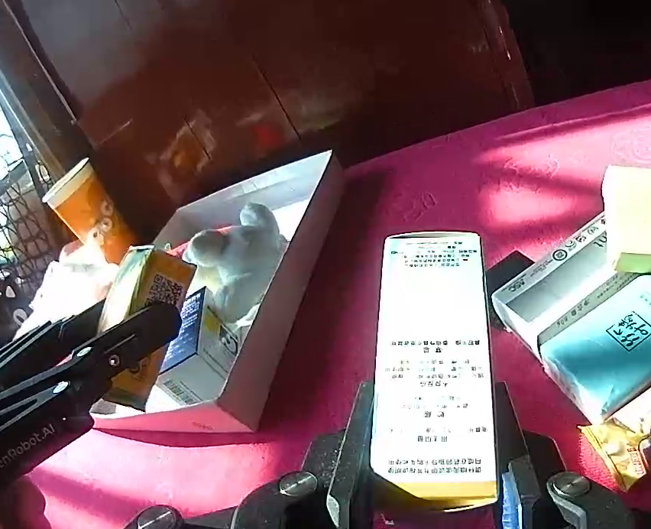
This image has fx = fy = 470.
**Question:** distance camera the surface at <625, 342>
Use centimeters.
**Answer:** ~17.7 centimeters

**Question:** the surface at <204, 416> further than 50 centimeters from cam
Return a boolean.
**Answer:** False

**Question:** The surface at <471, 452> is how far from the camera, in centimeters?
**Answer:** ~8.2 centimeters

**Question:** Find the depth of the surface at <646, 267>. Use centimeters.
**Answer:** ~19.3 centimeters

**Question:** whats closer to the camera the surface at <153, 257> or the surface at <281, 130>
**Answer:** The surface at <153, 257>

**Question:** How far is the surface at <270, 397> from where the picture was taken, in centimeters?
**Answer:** ~32.2 centimeters

